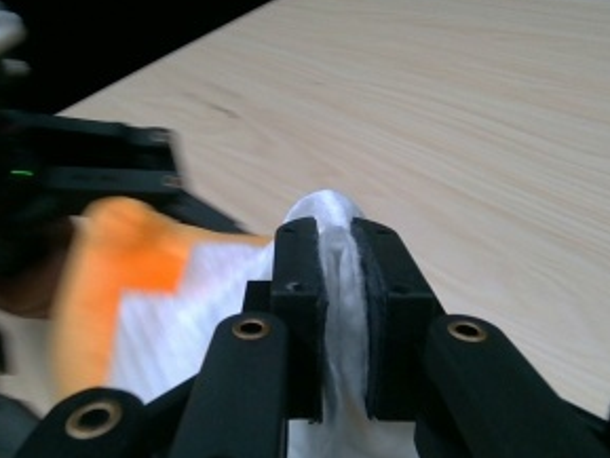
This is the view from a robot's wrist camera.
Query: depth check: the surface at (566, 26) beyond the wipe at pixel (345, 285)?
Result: yep
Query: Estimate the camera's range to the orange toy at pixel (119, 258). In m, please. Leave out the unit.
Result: 0.121
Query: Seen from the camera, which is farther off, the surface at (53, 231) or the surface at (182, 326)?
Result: surface at (53, 231)
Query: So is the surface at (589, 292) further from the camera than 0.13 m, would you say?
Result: yep
